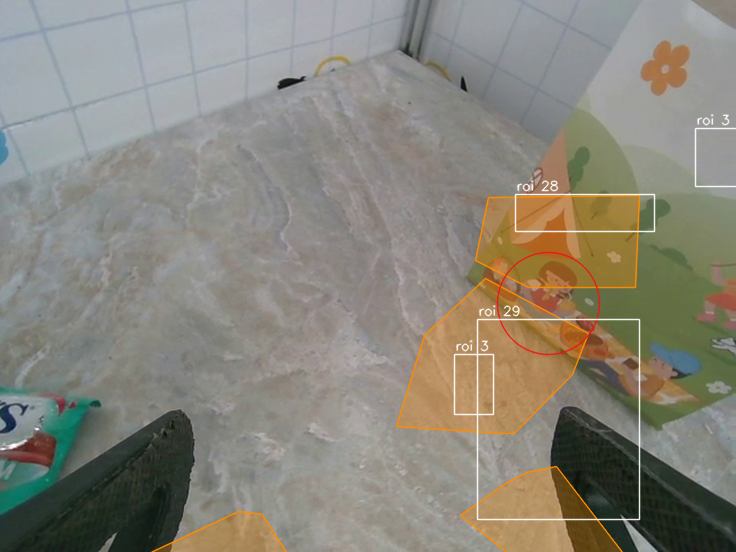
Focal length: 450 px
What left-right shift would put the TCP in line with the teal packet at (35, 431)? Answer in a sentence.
The lateral move that lines the hand up with the teal packet at (35, 431) is 8.3 inches to the left.
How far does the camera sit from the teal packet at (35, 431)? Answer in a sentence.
The z-distance from the camera to the teal packet at (35, 431) is 11.1 inches.
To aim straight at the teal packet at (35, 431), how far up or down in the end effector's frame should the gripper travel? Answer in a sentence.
In the eye-in-hand camera, the up/down gap between the gripper's aim and the teal packet at (35, 431) is 5.6 inches down.
